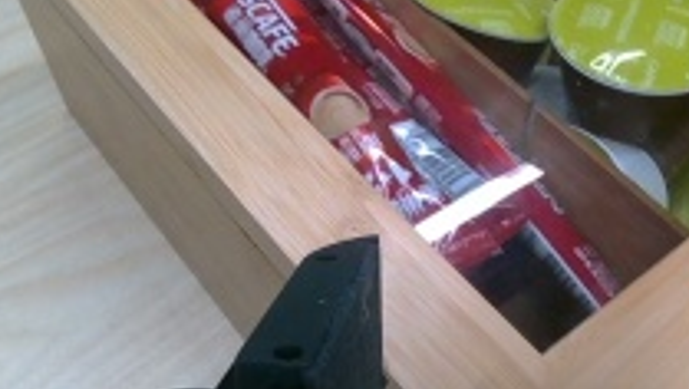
depth of the point at (568,384) = 11.9 cm
depth of the point at (258,291) = 18.1 cm
depth of the point at (219,341) = 22.7 cm
